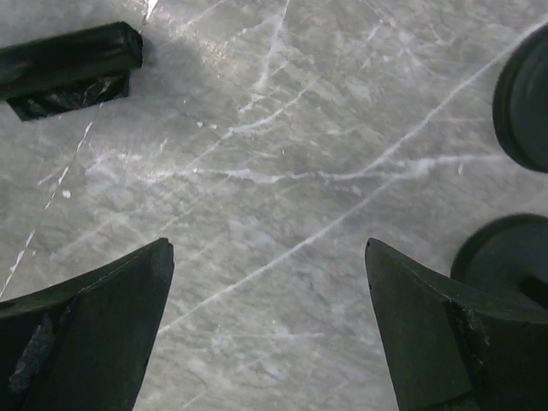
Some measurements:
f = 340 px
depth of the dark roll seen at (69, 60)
220 mm
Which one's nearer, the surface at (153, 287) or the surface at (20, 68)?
the surface at (153, 287)
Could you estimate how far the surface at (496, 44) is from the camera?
244 mm
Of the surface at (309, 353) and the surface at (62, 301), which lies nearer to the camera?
the surface at (62, 301)
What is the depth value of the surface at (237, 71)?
246 mm
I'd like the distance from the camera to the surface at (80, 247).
278 mm
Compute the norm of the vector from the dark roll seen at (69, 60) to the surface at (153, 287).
183 mm
